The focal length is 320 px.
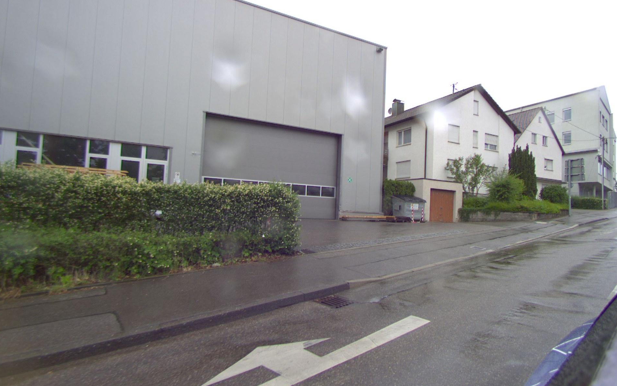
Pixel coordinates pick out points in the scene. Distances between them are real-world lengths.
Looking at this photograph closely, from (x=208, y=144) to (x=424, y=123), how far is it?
17580mm

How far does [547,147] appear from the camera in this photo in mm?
39231

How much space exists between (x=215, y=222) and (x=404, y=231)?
8339 mm

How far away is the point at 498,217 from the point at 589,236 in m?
7.37

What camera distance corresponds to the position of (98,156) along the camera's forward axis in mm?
13977

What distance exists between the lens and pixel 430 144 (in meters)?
25.3

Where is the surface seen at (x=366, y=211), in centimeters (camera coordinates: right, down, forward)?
(357, 108, 1995)

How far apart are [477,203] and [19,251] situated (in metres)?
23.8

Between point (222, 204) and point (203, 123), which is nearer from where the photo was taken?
point (222, 204)

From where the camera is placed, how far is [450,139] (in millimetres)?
25727

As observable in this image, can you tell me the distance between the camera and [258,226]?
23.4 ft

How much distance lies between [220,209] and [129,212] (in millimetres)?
1712

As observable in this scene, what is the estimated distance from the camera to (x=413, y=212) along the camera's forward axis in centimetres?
1959

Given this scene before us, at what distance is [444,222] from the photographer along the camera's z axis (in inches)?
730

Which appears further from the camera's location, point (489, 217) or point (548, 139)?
point (548, 139)

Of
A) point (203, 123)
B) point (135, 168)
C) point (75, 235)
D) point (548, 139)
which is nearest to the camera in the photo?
point (75, 235)

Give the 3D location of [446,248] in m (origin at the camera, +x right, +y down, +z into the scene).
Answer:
(3.90, 1.50, 9.20)

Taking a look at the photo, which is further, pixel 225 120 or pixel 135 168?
pixel 225 120

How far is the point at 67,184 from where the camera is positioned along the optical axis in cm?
565

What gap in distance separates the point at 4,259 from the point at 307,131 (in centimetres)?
1571

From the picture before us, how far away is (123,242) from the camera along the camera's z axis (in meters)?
5.25

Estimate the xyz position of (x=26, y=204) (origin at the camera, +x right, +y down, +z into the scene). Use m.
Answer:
(-4.81, 0.19, 5.44)

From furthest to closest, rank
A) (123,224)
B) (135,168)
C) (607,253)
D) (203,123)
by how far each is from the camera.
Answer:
(203,123), (135,168), (607,253), (123,224)
